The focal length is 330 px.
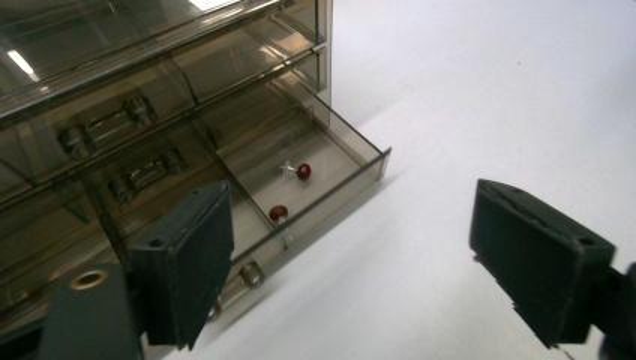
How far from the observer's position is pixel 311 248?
19.0cm

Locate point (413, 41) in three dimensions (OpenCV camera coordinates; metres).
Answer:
(0.087, -0.128, 0.299)

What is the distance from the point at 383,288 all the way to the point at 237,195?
0.104m

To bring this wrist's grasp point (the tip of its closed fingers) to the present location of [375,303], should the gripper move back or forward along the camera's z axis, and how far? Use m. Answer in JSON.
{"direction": "forward", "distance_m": 0.059}

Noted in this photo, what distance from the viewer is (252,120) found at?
0.604 feet

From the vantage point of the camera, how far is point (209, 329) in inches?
6.54

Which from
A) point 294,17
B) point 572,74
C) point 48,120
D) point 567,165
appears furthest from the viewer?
point 572,74

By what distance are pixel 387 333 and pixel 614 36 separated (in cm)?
34.5

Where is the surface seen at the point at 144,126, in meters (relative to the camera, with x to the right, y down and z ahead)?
(-0.071, -0.022, 0.133)

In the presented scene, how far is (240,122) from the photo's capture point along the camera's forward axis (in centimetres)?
18.0

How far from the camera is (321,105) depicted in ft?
0.697

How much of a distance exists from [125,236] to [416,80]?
0.784 ft

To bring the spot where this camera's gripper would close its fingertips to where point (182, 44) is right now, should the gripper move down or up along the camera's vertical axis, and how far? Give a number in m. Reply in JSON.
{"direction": "up", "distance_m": 0.063}

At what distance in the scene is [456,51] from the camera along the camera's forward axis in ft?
0.951

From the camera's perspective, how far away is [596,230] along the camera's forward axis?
0.193 m

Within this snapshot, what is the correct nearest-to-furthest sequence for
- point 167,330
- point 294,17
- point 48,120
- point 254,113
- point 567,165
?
point 167,330 < point 48,120 < point 294,17 < point 254,113 < point 567,165

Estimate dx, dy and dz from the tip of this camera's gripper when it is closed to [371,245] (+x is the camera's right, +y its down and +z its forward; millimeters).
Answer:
(21, 31, 77)

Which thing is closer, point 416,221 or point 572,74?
point 416,221

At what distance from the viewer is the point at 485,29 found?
0.308m

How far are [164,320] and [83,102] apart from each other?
0.321 ft

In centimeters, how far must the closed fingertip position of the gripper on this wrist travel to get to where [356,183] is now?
7.4

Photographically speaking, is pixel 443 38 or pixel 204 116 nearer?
pixel 204 116

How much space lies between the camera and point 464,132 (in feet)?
0.777

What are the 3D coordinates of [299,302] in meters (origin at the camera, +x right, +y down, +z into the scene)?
(-0.010, 0.065, 0.173)

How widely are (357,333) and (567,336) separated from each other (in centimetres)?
11.5

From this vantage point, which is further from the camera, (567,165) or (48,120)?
(567,165)

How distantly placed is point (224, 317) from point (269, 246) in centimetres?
4.5
